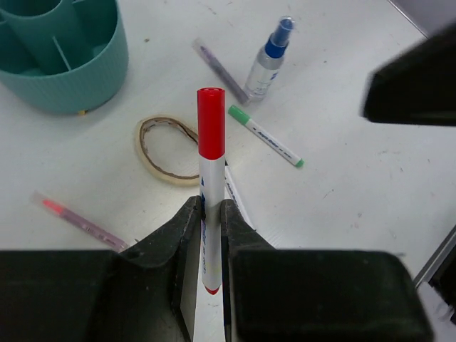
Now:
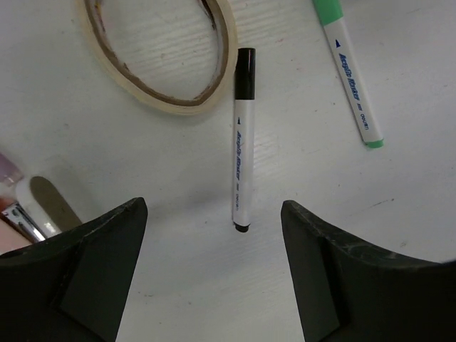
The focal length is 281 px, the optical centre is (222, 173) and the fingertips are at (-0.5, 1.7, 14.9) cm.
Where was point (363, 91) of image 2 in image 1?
[277, 142]
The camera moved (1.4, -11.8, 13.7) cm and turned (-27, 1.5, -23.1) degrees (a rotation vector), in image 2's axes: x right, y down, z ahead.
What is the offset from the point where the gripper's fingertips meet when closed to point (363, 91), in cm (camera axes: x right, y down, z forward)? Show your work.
Match in image 1: (277, 142)
Lens distortion: small
Without the rotation = (277, 142) rotated by (27, -1.5, 23.1) degrees = (316, 23)
Parallax in y = 23 - 91 = -68 px
Pixels from centre = 23 - 173 = -150 px
Depth = (focal length * move down - pixels from centre * move ahead) / parallax = (281 * (-11.8) - (-150) * 13.7) / (-68) = (-3315.8 - (-2055)) / (-68) = -1260.8 / (-68) = 18.5 cm
Right of the camera ≈ 9.4 cm
Down from the camera ≈ -5.5 cm
Offset = (right, down, depth) - fingertips = (9.4, -5.5, 18.5) - (-0.5, 1.7, 14.9) = (9.9, -7.2, 3.6) cm
Between the fingers? no
